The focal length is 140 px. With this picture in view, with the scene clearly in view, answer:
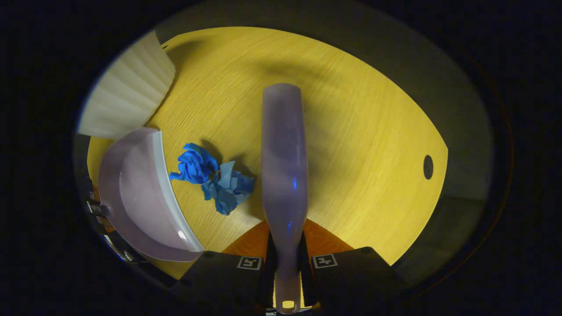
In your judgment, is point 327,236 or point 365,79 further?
point 365,79

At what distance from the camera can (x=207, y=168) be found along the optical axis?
140mm

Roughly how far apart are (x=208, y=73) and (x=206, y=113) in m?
0.085

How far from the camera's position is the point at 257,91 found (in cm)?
15.6

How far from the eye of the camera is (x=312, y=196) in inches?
6.18

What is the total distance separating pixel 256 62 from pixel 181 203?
0.251m

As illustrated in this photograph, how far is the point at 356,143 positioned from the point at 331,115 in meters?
0.051

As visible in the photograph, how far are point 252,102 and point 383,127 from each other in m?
0.192

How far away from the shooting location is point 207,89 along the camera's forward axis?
151mm

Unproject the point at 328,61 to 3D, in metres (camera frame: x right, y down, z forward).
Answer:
(0.075, -0.184, 0.162)

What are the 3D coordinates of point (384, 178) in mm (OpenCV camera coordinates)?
(151, 29, 165)

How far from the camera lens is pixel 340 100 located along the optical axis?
16.0cm

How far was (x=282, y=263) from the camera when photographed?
0.082m

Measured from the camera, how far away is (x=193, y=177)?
0.424 ft

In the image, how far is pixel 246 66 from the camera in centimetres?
15.5

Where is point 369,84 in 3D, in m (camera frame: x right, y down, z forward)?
(0.144, -0.144, 0.164)

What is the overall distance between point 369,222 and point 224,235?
0.689 feet

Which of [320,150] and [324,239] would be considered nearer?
[324,239]

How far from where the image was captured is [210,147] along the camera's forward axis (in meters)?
0.150

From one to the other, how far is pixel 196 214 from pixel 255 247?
0.117 meters
